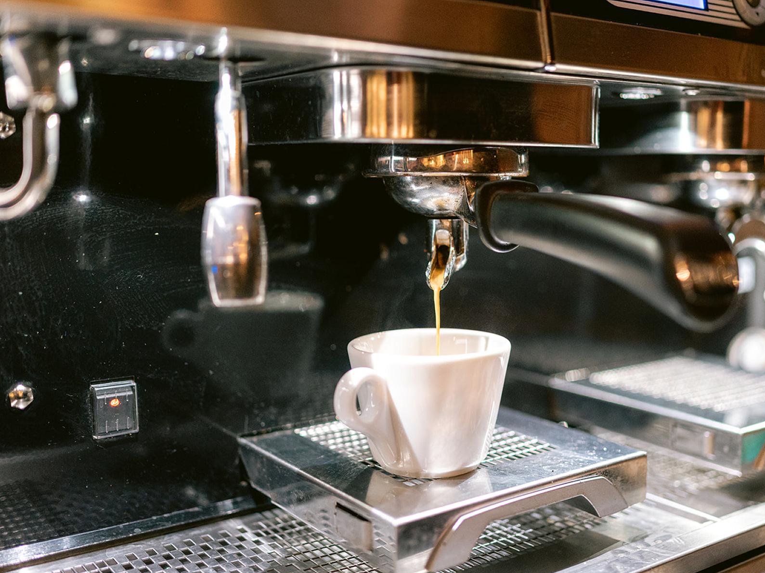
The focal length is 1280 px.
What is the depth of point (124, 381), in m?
0.633
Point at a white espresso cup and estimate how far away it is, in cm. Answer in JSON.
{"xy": [424, 398], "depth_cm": 58.2}
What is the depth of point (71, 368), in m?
0.617
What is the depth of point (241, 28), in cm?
48.6
